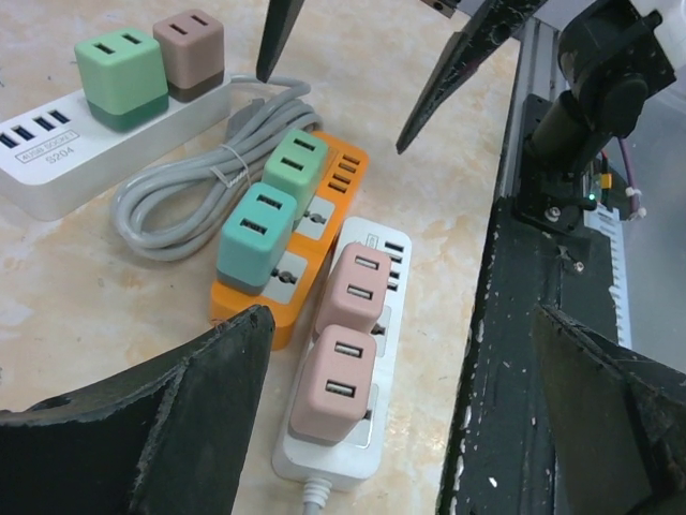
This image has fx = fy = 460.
Prompt: When the wrist drifts left in the image from above the white socket strip at pixel <56, 158>, is it going toward or away from the orange strip at pixel <346, 160>?
Response: away from

Prompt: Packing a shelf left to right in the order shown in the photo, does the white socket strip at pixel <56, 158> go in before or after the orange strip at pixel <346, 160>?
Response: before

